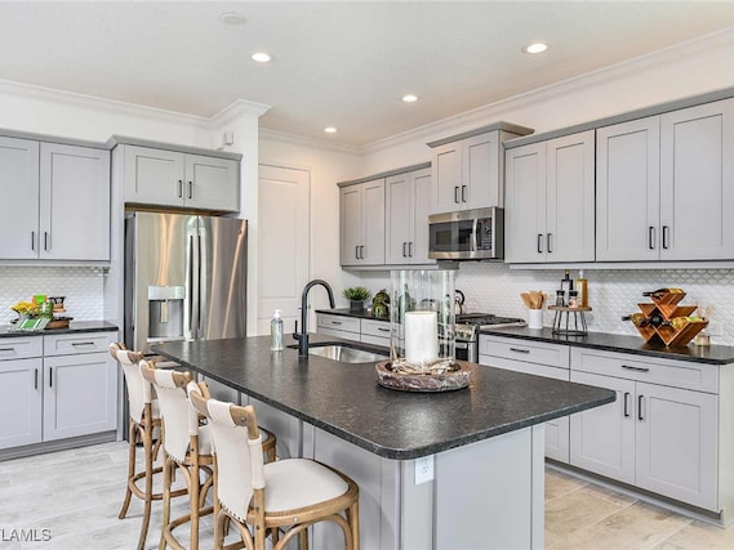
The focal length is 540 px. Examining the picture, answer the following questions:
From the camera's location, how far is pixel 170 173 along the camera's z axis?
4507 millimetres

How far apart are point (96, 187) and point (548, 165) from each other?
3.54 meters

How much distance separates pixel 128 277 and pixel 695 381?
392 cm

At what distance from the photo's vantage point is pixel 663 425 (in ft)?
9.64

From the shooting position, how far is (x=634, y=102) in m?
3.72

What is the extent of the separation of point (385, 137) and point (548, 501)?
13.2 feet

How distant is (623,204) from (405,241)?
222 centimetres

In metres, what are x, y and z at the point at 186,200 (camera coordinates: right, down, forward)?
(-1.54, -0.64, 4.58)

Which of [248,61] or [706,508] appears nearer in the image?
[706,508]

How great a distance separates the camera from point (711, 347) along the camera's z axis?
10.2 ft

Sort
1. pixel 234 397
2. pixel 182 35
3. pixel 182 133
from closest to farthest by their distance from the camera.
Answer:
pixel 234 397
pixel 182 35
pixel 182 133

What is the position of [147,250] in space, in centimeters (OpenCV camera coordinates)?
(-169, -19, 414)

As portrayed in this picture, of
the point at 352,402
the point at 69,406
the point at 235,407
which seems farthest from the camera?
the point at 69,406

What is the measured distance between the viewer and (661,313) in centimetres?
318

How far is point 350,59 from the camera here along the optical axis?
12.1ft

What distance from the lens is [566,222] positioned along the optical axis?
3741mm

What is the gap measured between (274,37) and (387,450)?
2.86 meters

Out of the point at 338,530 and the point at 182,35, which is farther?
the point at 182,35

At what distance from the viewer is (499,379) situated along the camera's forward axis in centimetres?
216

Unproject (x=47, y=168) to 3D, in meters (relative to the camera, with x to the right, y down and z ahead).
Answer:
(-2.46, -0.82, 4.15)

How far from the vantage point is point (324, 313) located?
19.0 feet

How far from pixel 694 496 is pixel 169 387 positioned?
2714 millimetres

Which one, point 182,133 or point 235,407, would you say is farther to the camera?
point 182,133
